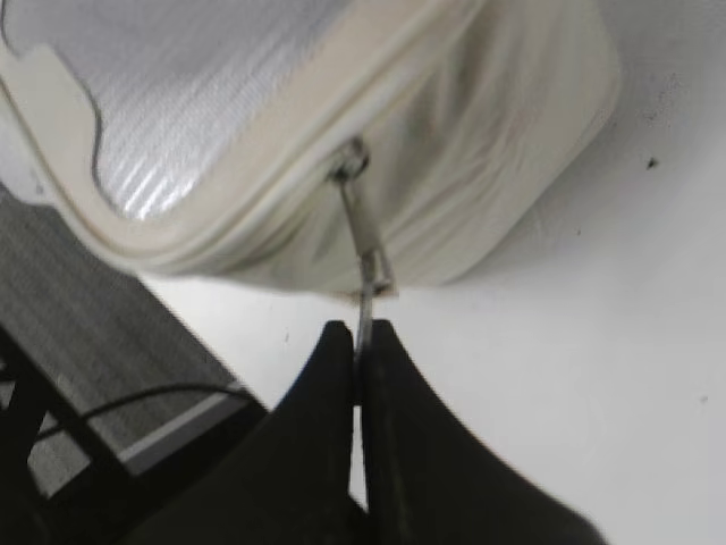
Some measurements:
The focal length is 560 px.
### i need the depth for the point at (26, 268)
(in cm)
141.0 centimetres.

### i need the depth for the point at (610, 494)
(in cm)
20.0 centimetres.

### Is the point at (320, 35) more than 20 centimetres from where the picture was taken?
No.

